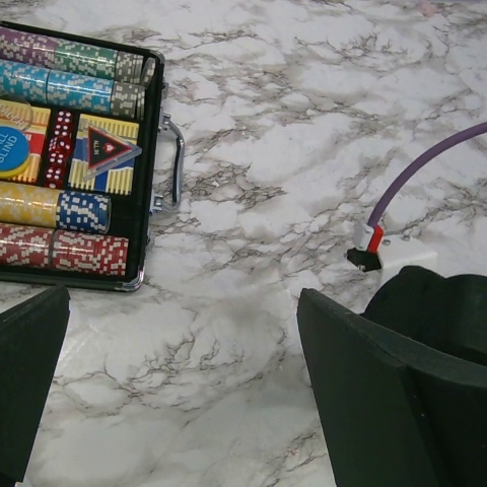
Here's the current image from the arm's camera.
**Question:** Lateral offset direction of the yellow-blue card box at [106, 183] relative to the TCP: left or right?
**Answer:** left

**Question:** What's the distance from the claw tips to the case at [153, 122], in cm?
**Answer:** 34.9

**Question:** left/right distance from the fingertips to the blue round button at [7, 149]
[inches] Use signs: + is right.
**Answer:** -7.4

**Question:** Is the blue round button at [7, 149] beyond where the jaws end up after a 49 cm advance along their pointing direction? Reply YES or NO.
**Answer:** NO

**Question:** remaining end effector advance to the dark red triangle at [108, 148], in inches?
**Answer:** 10.8

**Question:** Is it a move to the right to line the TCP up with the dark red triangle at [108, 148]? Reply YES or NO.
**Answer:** NO

